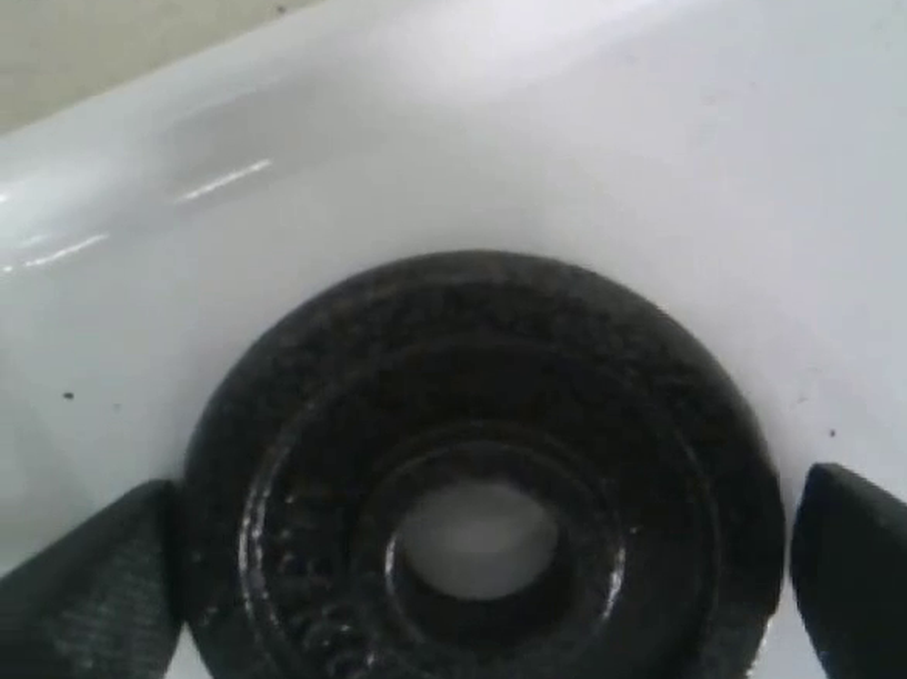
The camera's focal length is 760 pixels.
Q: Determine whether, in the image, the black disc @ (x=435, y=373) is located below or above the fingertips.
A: The black disc @ (x=435, y=373) appears above the fingertips in the image.
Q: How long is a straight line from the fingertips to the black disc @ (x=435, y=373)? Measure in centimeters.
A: The fingertips are 3.3 centimeters from the black disc @ (x=435, y=373).
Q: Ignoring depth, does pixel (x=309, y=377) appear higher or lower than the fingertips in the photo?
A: Pixel (x=309, y=377) is higher in the photo.
